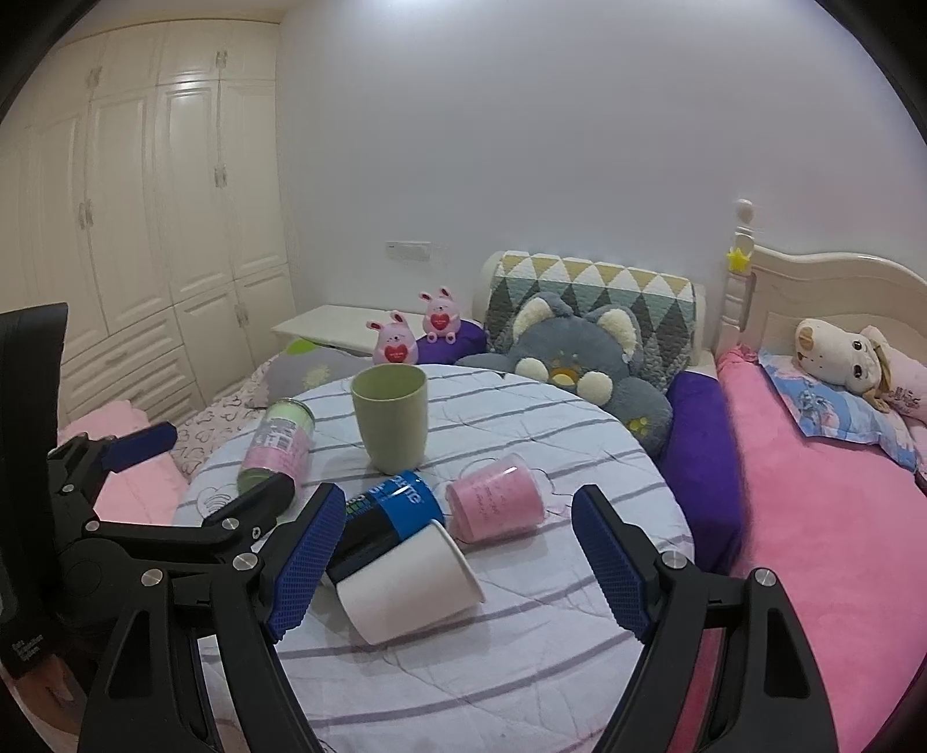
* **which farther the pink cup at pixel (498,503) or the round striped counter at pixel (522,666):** pink cup
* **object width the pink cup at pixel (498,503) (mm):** 73
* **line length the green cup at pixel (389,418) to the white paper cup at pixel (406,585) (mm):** 164
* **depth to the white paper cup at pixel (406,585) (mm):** 203
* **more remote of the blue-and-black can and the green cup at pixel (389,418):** green cup
